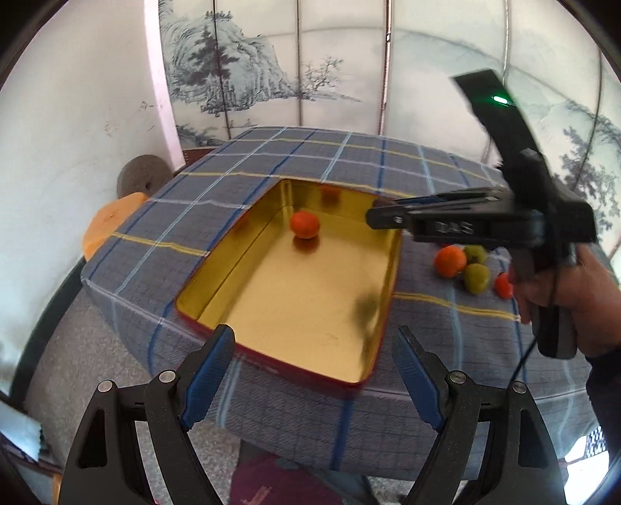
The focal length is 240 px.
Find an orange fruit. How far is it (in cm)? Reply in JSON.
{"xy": [305, 224], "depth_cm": 28.8}
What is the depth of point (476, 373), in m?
0.178
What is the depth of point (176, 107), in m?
1.216
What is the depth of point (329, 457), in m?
0.146
